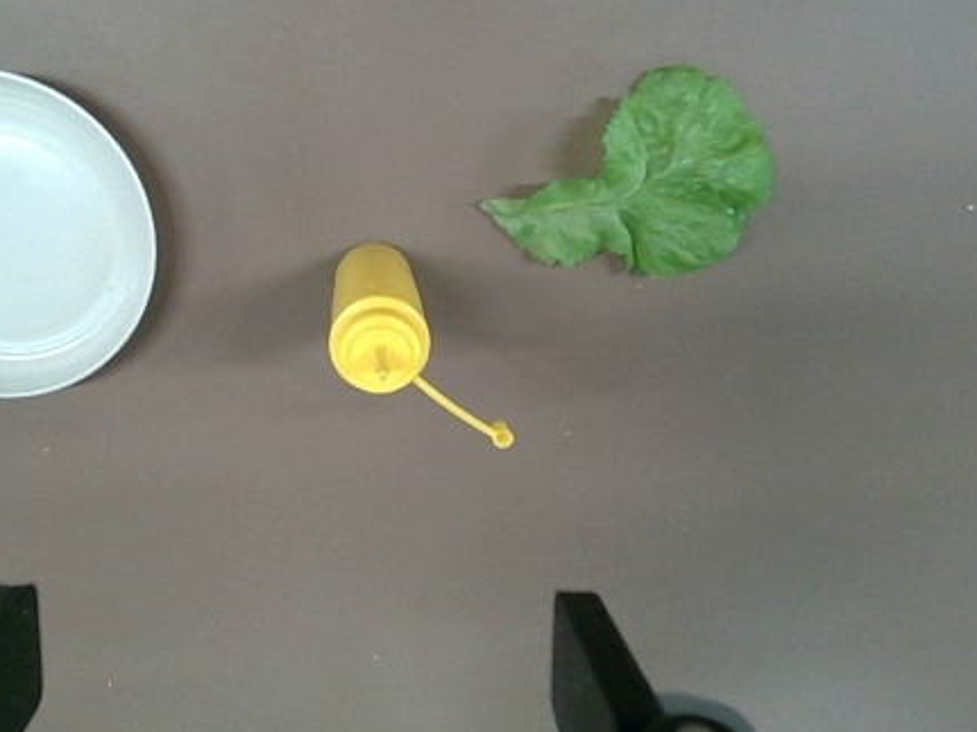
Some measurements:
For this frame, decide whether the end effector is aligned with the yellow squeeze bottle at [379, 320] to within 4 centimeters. Yes
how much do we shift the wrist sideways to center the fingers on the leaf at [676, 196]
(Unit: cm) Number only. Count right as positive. 20.1
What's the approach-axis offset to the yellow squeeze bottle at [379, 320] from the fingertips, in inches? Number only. 9.6
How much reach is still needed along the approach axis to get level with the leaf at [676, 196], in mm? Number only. 366
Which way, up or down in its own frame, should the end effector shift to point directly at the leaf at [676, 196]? up
